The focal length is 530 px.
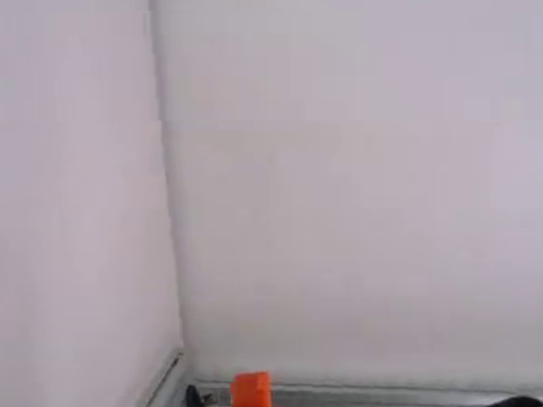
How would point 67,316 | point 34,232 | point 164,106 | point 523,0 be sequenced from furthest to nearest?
point 164,106 → point 523,0 → point 67,316 → point 34,232

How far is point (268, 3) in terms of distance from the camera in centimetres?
86.8

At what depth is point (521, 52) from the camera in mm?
834

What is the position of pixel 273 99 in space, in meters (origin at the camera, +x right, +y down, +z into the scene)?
(0.003, -0.169, 0.894)

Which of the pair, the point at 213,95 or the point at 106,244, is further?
the point at 213,95

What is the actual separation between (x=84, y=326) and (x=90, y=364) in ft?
0.16

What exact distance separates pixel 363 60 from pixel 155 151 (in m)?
0.36

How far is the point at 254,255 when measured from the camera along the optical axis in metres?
0.95

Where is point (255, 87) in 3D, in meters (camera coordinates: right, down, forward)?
(-0.026, -0.189, 0.895)

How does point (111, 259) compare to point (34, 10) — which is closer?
point (34, 10)

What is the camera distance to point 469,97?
0.85 m

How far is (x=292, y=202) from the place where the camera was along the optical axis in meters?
0.92

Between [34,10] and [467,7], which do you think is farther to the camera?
[467,7]

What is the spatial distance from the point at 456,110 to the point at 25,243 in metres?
0.67

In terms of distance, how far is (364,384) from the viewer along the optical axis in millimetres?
962

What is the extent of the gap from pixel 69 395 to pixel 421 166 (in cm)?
62.9

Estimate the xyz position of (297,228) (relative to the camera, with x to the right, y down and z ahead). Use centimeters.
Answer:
(4.6, 4.5, 92.8)

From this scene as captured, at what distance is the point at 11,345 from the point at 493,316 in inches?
30.27

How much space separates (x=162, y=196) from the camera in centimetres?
90.1

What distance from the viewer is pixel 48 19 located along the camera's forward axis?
22.42 inches

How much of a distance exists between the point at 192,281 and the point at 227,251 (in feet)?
0.29

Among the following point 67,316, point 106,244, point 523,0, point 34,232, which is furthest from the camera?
point 523,0

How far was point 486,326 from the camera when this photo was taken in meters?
0.92
